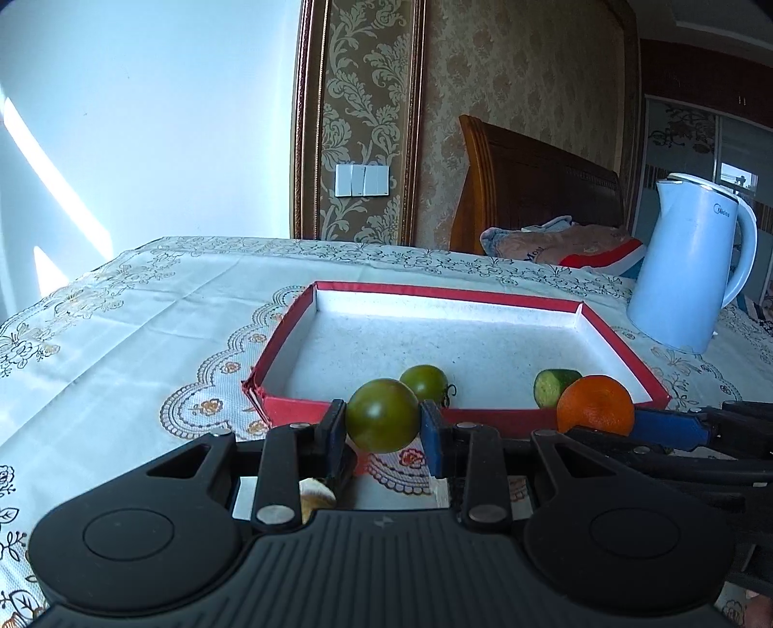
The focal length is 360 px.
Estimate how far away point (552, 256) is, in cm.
105.3
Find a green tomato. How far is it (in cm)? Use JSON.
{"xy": [428, 382], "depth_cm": 24.6}
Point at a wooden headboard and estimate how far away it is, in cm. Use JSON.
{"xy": [522, 181], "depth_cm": 131.4}
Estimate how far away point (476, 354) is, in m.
0.333
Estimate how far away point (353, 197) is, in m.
0.978
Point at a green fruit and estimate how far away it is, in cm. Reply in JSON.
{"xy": [382, 410], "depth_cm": 13.8}
